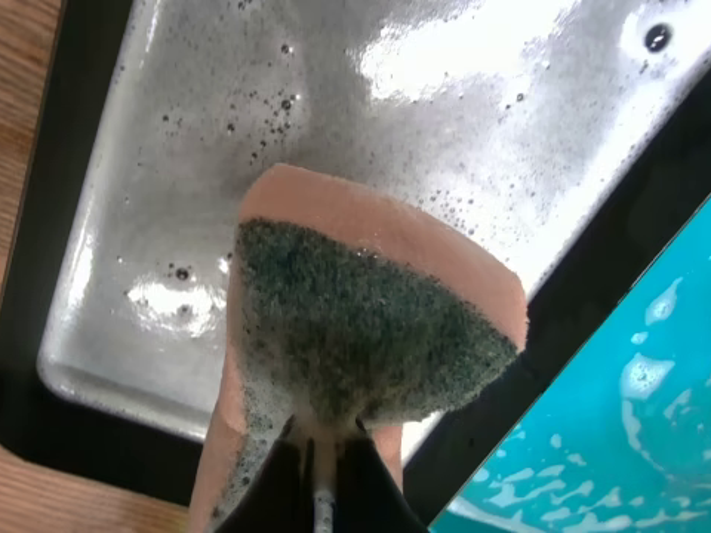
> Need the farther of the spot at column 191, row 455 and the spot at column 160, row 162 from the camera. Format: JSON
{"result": "spot at column 191, row 455"}
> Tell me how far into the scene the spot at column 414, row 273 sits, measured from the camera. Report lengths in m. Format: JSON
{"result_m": 0.091}
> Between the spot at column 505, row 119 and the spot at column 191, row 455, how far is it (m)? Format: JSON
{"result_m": 0.190}
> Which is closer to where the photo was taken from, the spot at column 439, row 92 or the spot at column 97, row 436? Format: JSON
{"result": "spot at column 439, row 92"}
